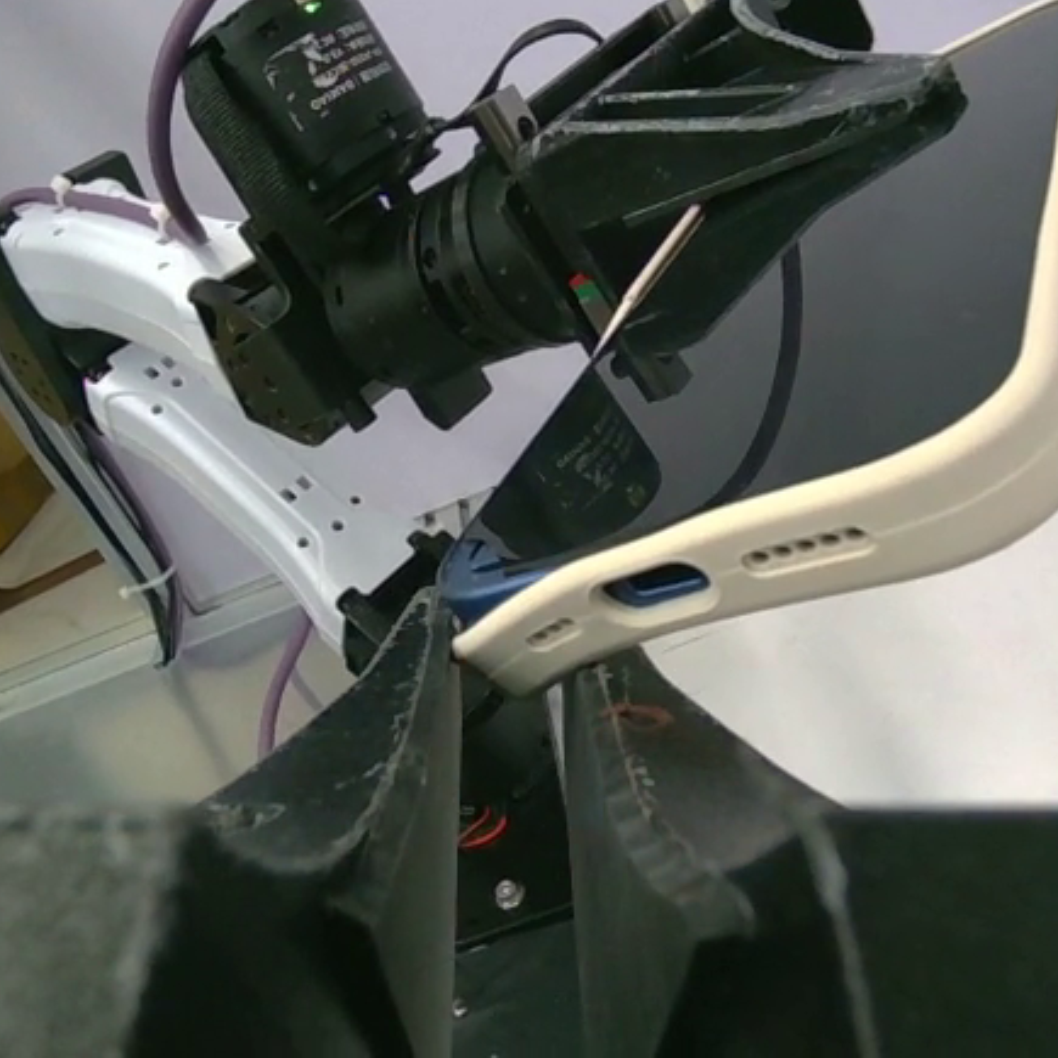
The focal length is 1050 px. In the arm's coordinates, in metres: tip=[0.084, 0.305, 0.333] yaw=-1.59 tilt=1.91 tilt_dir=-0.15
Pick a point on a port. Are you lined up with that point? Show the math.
Port: at (655, 589)
Where the gripper would land if it went straight down: below the image
Gap right in the image: about 0.021 m
Gap up in the image: about -0.026 m, after correcting for the viewing angle (in raw pixels, the point is above the landing spot)
Image right, in the arm's axes = (cos(yaw), sin(yaw)) = (cos(-1.59), sin(-1.59)) = (-0.019, -1.000)
Image up, in the arm's axes = (-sin(yaw), cos(yaw)) = (1.000, -0.019)
Move = gap right * image right + gap up * image up = 0.021 * (-0.019, -1.000) + (-0.026) * (1.000, -0.019) = (-0.026, -0.021) m
Target = tip + move = (0.084, 0.305) + (-0.026, -0.021) = (0.058, 0.284) m
Length of the move = sqrt((-0.026)^2 + (-0.021)^2) = 0.033 m
Lined up (within 0.02 m)? 0.033 >= 0.02, so no
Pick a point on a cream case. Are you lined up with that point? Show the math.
Cream case: at (1015, 451)
Where the gripper would land if it went straight down: below the image
Gap right in the image: about 0.058 m
Gap up in the image: about -0.039 m, after correcting for the viewing angle (in raw pixels, the point is above the landing spot)
Image right, in the arm's axes = (cos(yaw), sin(yaw)) = (cos(-1.59), sin(-1.59)) = (-0.019, -1.000)
Image up, in the arm's axes = (-sin(yaw), cos(yaw)) = (1.000, -0.019)
Move = gap right * image right + gap up * image up = 0.058 * (-0.019, -1.000) + (-0.039) * (1.000, -0.019) = (-0.040, -0.057) m
Target = tip + move = (0.084, 0.305) + (-0.040, -0.057) = (0.044, 0.248) m
Length of the move = sqrt((-0.040)^2 + (-0.057)^2) = 0.070 m
Lined up (within 0.02 m)? 0.070 >= 0.02, so no
